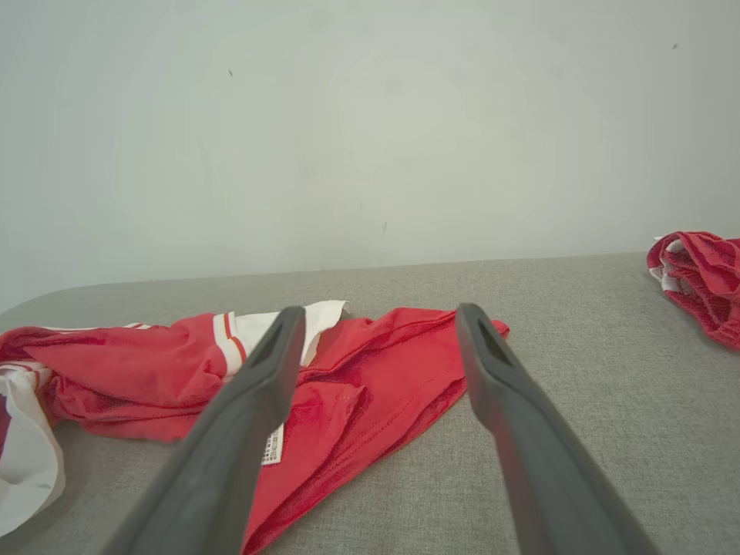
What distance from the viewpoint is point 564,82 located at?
475 millimetres

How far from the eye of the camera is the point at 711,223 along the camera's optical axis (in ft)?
1.629

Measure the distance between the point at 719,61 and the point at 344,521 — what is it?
632 mm

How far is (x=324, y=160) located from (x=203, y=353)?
39.8 cm

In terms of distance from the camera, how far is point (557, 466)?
0.063 m

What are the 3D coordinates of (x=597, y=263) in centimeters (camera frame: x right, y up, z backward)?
(24.5, 1.6, -39.1)

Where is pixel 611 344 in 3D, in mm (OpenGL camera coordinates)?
(180, -50, -265)

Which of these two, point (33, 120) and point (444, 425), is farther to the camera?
point (33, 120)

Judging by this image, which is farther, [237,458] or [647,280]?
[647,280]

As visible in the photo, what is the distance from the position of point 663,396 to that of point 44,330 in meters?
0.434

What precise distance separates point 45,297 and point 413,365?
627mm

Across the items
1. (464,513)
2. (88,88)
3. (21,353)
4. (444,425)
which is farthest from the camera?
(88,88)

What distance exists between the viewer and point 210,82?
57.1cm

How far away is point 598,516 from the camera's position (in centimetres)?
5.4

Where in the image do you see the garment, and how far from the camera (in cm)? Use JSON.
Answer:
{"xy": [371, 385], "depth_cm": 25.0}

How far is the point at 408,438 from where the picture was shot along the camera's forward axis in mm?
221

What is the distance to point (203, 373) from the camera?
23.3 cm

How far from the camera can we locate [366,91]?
1.740 ft
